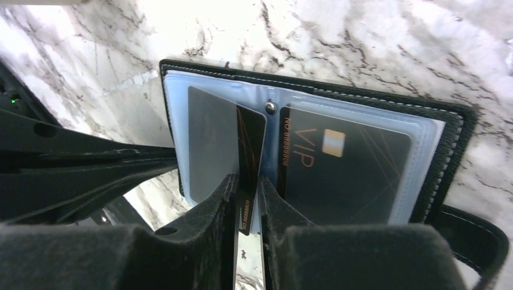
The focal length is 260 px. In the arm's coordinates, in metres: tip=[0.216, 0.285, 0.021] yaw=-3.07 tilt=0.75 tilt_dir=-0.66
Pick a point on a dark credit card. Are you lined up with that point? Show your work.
Dark credit card: at (342, 156)
Spot straight below the gripper: (248, 179)
Offset right in the picture: about 0.050 m
Offset up in the picture: about 0.027 m
Picture right, in the arm's axes = (cos(yaw), sin(yaw)) = (cos(-3.07), sin(-3.07)) = (-0.997, -0.072)
Picture up, in the arm's axes = (-sin(yaw), cos(yaw)) = (0.072, -0.997)
Move = offset right * picture right + offset up * picture up = 0.050 * (-0.997, -0.072) + 0.027 * (0.072, -0.997) = (-0.048, -0.031) m
Target = tip + move = (0.216, 0.285) + (-0.048, -0.031) = (0.168, 0.254) m
Distance to move = sqrt((-0.048)^2 + (-0.031)^2) = 0.057 m
Lined up (within 0.02 m)? 0.057 >= 0.02, so no
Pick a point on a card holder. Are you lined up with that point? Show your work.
Card holder: at (440, 122)
Spot straight below the gripper: (248, 179)
Offset right in the picture: about 0.082 m
Offset up in the picture: about 0.047 m
Picture right, in the arm's axes = (cos(yaw), sin(yaw)) = (cos(-3.07), sin(-3.07)) = (-0.997, -0.072)
Picture up, in the arm's axes = (-sin(yaw), cos(yaw)) = (0.072, -0.997)
Move = offset right * picture right + offset up * picture up = 0.082 * (-0.997, -0.072) + 0.047 * (0.072, -0.997) = (-0.078, -0.053) m
Target = tip + move = (0.216, 0.285) + (-0.078, -0.053) = (0.138, 0.232) m
Distance to move = sqrt((-0.078)^2 + (-0.053)^2) = 0.094 m
Lined up (within 0.02 m)? 0.094 >= 0.02, so no
